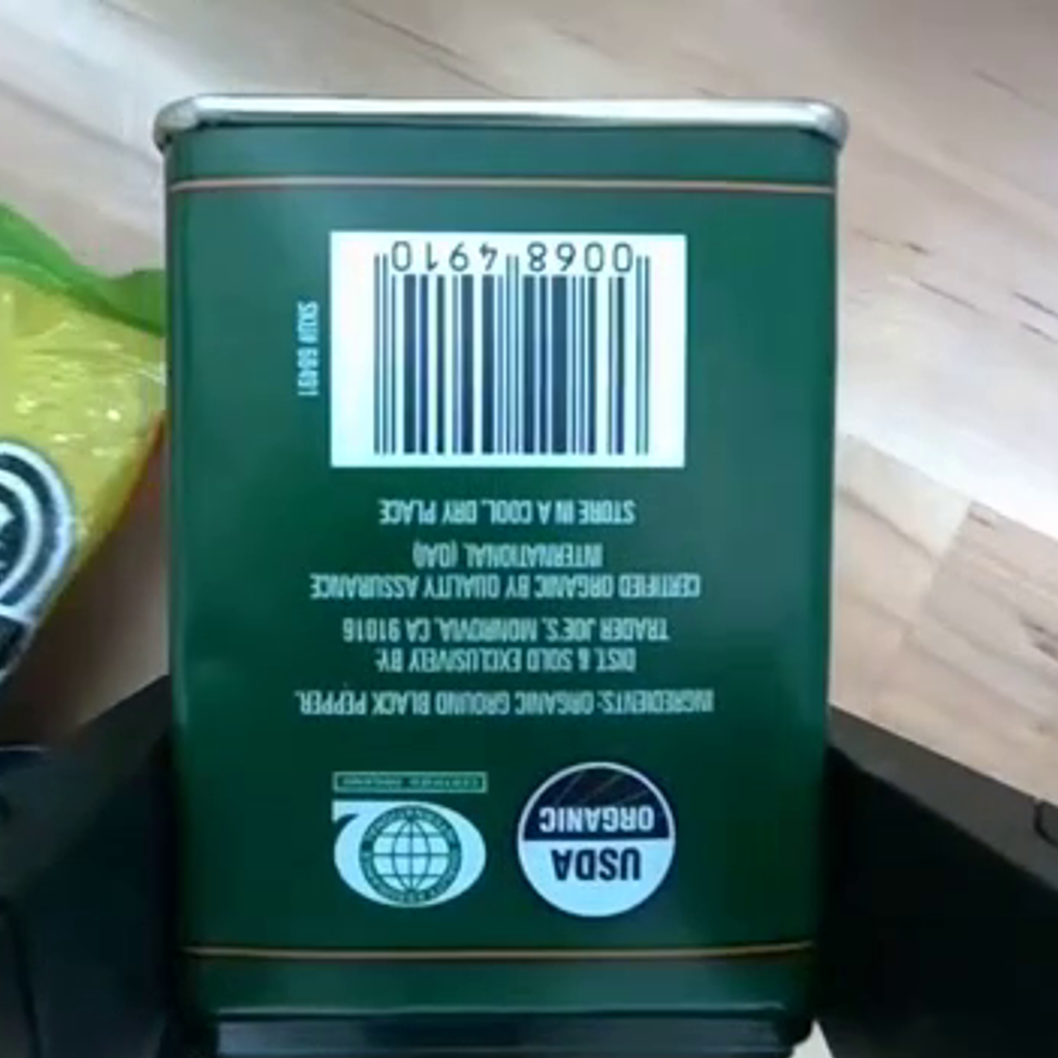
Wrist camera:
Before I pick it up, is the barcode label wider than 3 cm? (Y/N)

N

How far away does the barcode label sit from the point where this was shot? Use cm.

7.8 cm

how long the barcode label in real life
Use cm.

2.9 cm

